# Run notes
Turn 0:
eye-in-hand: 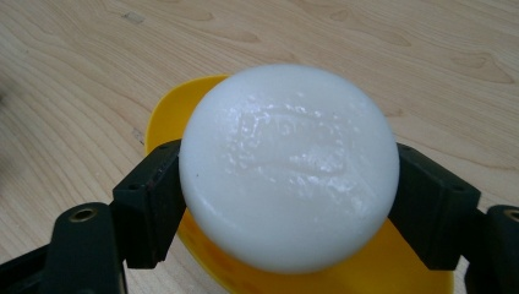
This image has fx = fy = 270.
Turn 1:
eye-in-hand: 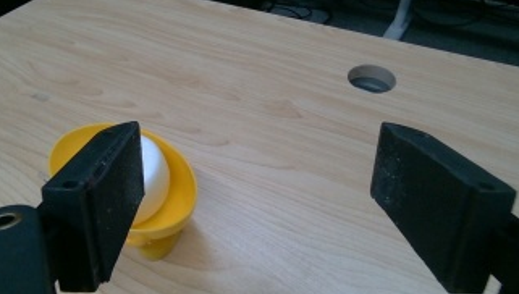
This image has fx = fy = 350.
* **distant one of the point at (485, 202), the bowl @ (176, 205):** the bowl @ (176, 205)
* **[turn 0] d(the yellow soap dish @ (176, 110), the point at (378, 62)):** 15cm
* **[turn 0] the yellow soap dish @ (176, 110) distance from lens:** 11cm
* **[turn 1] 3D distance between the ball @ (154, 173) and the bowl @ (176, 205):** 3cm
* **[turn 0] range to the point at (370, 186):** 7cm
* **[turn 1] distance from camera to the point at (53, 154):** 25cm
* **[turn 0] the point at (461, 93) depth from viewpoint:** 17cm
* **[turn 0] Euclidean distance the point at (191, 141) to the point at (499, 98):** 20cm
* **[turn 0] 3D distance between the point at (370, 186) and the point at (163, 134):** 8cm
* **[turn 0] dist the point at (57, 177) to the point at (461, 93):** 26cm
